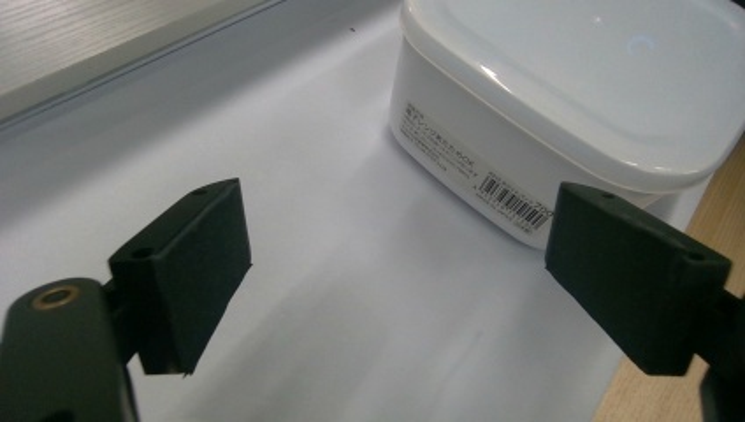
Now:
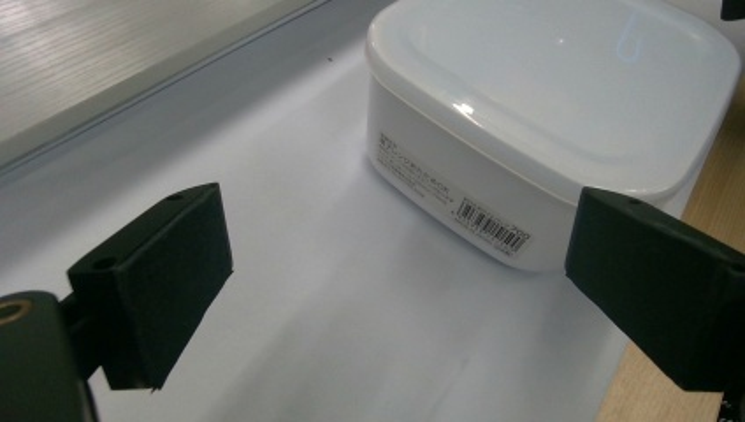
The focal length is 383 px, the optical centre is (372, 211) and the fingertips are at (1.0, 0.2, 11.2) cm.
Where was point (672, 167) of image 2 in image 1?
[706, 150]
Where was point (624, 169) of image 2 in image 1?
[659, 149]
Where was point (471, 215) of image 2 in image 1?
[494, 190]
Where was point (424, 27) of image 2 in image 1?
out of view
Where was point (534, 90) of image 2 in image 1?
[571, 66]
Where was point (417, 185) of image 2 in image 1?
[440, 158]
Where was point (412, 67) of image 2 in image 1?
[449, 34]
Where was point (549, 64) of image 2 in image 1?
[586, 41]
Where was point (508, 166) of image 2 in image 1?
[541, 139]
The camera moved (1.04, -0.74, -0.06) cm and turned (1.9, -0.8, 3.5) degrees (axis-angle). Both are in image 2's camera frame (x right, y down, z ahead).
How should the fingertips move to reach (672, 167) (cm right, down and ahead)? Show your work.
Same point in image 1: (706, 150)
Lens distortion: small
Without the rotation = (706, 150) rotated by (-1.9, 0.8, -3.5) degrees = (710, 142)
Parallax in x = 710 - 672 = 38 px
Pixels from centre = 710 - 372 = 338 px
Depth = (focal length · move right - pixels from centre · move ahead) / parallax = (383 · 1.04 - 338 · (-0.06)) / 38 = (398.32 - (-20.28)) / 38 = 418.6 / 38 = 11.0 cm
Right of the camera = (x - centre x) · depth / focal length = (672 - 372) · 11.0 / 383 = 8.6 cm
Down from the camera = (y - centre y) · depth / focal length = (167 - 211) · 11.0 / 383 = -1.3 cm
From the fingertips = (right, down, depth) - fingertips = (8.6, -1.3, 11.0) - (1.0, 0.2, 11.2) = (7.6, -1.5, -0.2) cm
Between the fingers? no
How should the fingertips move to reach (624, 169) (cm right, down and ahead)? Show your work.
Same point in image 1: (659, 149)
Lens distortion: small
Without the rotation = (659, 149) rotated by (-1.9, 0.8, -3.5) degrees = (662, 144)
Parallax in x = 662 - 624 = 38 px
Pixels from centre = 662 - 372 = 290 px
Depth = (focal length · move right - pixels from centre · move ahead) / parallax = (383 · 1.04 - 290 · (-0.06)) / 38 = (398.32 - (-17.4)) / 38 = 415.72 / 38 = 10.9 cm
Right of the camera = (x - centre x) · depth / focal length = (624 - 372) · 10.9 / 383 = 7.2 cm
Down from the camera = (y - centre y) · depth / focal length = (169 - 211) · 10.9 / 383 = -1.2 cm
From the fingertips = (right, down, depth) - fingertips = (7.2, -1.2, 10.9) - (1.0, 0.2, 11.2) = (6.2, -1.4, -0.3) cm
Between the fingers? no
